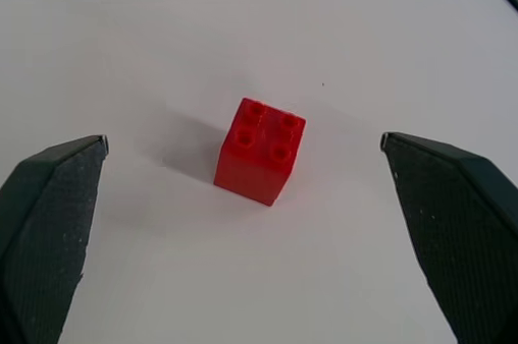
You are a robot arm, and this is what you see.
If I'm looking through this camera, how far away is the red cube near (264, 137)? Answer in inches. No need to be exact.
7 in.
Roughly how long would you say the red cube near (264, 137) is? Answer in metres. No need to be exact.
0.04 m.
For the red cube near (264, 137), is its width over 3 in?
No.
